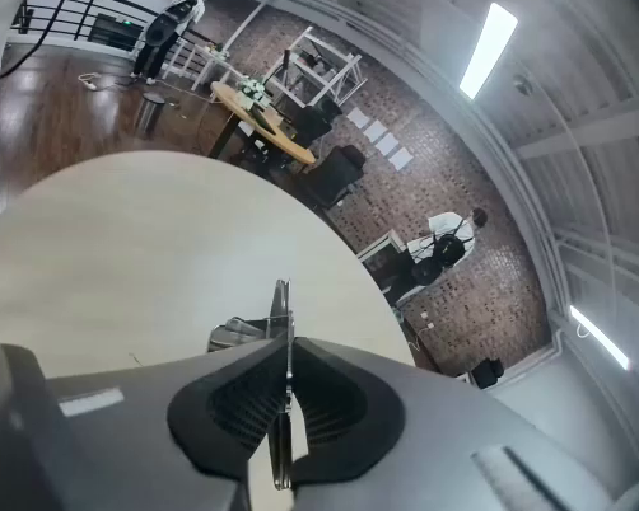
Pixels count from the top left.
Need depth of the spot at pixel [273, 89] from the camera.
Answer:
The camera sees the spot at pixel [273, 89] at a depth of 2.27 m.
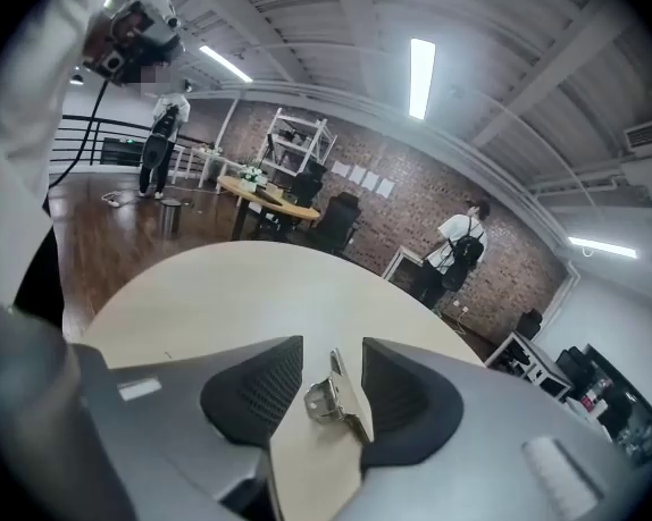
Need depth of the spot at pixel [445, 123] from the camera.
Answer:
The camera sees the spot at pixel [445, 123] at a depth of 1.53 m.
